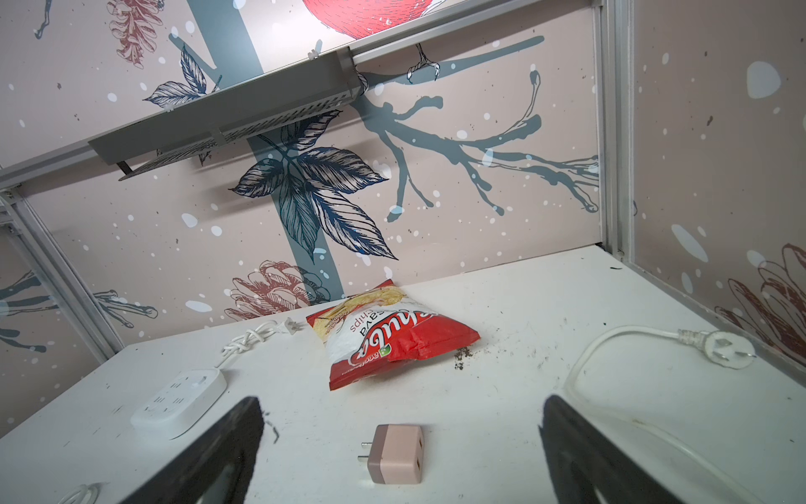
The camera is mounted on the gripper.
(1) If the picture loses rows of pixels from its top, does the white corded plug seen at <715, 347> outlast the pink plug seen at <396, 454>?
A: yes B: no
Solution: B
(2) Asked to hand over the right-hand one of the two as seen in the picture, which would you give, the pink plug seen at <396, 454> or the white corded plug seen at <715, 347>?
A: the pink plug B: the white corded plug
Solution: B
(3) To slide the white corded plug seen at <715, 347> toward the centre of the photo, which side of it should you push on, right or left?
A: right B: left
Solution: A
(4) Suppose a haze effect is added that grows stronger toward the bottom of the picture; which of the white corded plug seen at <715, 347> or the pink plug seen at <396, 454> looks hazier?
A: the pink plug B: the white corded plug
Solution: A
